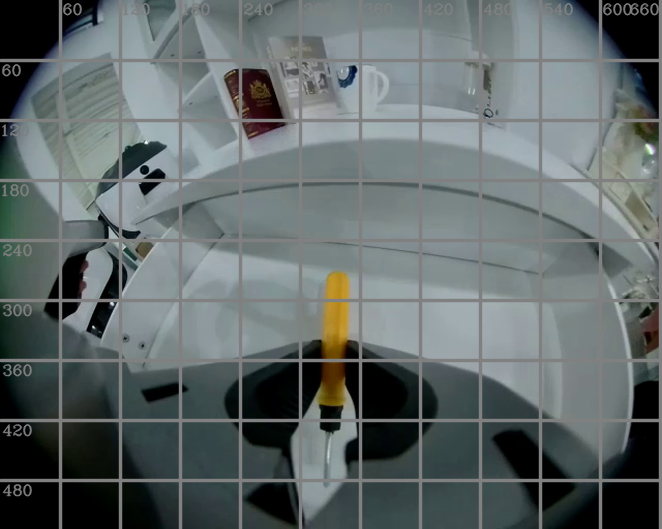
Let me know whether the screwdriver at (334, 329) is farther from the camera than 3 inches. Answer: Yep
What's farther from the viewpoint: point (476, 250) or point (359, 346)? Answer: Point (476, 250)
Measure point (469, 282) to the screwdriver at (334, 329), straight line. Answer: 5.8 inches
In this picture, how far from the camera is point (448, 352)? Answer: 4.1 inches
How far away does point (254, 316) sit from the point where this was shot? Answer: 6.1 inches
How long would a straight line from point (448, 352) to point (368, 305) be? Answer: 3.3 inches
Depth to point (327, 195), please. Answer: 5.5 inches
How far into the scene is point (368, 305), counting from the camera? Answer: 5.7 inches
